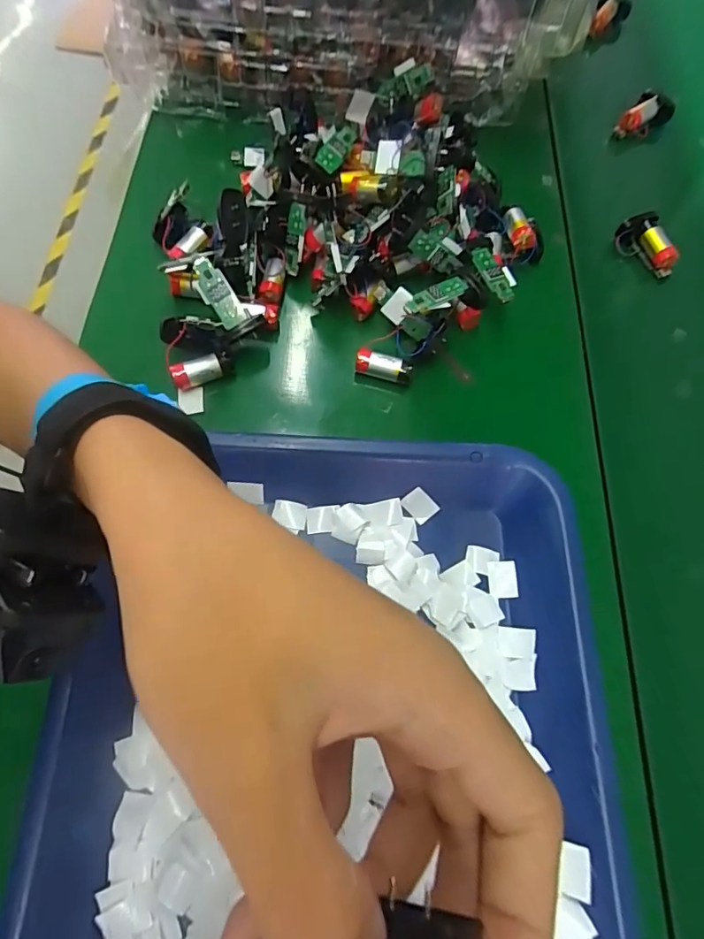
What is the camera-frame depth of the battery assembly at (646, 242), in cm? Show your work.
Edge pixels: (628, 218), (664, 279)
Physical span parallel to the image plane ≈ 5.5 cm
Span in the image = √((664 - 628)² + (279 - 218)²) = 71 px
Focal length ≈ 500 px
Depth = focal length · physical span / span in the image = 500 · 5.5 / 71 = 38.7 cm
